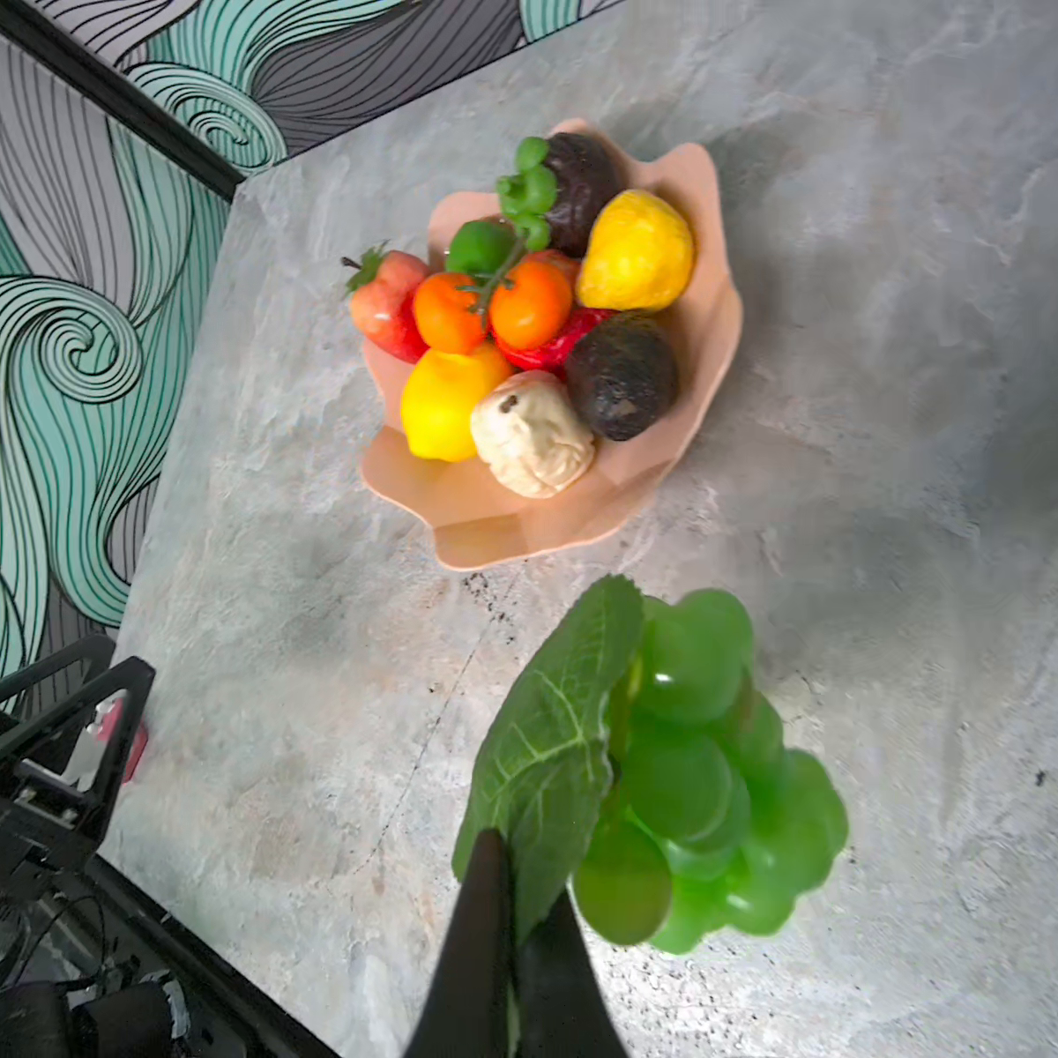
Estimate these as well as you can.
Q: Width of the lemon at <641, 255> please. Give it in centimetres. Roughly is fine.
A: 5
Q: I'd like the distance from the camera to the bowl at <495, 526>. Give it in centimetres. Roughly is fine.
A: 35
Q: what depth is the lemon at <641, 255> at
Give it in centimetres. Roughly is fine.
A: 29
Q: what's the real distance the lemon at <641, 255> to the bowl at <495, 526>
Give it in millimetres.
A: 156
